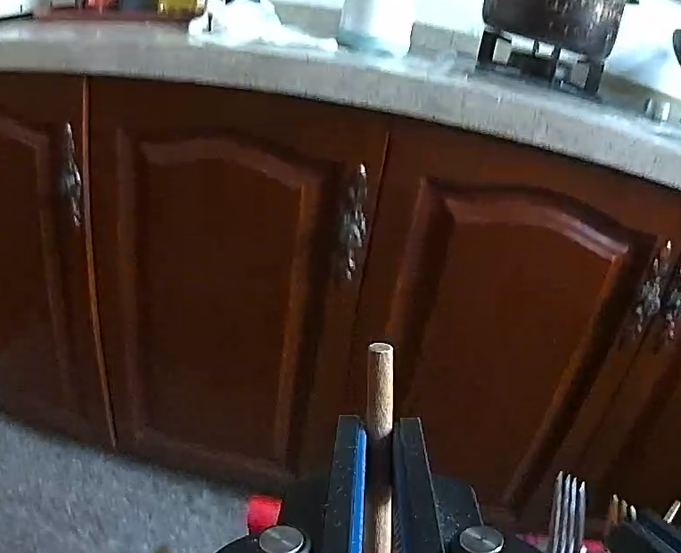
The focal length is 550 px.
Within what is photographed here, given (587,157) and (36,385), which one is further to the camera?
(36,385)

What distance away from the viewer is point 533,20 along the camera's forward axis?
0.686m

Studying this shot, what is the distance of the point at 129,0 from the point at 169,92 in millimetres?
392

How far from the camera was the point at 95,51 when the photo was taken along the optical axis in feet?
1.986

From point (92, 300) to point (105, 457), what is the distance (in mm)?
401

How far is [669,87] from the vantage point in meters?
1.003

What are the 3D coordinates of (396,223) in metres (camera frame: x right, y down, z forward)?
(0.067, -0.065, 0.663)

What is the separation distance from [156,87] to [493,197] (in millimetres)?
433

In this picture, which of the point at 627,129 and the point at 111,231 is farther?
the point at 111,231

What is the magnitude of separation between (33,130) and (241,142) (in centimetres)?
32.2

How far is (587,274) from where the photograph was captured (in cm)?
65.1

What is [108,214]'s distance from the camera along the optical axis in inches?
28.55

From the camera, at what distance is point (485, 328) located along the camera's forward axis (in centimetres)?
71.2

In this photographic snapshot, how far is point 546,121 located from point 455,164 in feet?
0.385

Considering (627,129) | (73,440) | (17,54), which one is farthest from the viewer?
(73,440)

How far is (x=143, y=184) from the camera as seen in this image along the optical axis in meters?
0.698

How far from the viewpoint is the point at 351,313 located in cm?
73.4

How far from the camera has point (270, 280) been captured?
2.404 feet

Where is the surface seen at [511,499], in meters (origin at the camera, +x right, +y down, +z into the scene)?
(0.291, 0.382, 0.857)

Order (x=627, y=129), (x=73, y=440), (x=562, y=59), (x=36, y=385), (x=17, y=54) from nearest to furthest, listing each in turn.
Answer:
(x=627, y=129), (x=17, y=54), (x=562, y=59), (x=36, y=385), (x=73, y=440)

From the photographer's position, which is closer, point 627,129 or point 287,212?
point 627,129

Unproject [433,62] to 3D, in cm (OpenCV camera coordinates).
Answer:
(12.3, -29.2, 70.1)

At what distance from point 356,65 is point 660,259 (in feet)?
1.464
